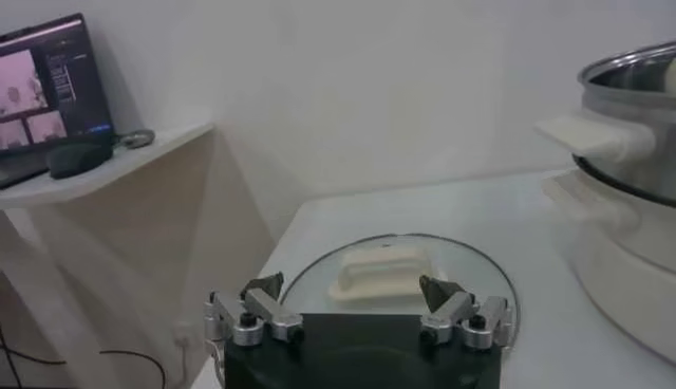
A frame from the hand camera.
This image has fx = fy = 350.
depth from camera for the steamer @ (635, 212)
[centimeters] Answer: 25.6 cm
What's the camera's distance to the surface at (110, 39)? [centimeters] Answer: 72.3 cm
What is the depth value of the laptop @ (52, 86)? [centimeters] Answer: 74.1 cm
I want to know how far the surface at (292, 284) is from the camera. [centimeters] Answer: 48.9 cm
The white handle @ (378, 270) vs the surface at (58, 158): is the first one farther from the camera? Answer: no
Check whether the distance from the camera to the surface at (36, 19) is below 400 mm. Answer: no
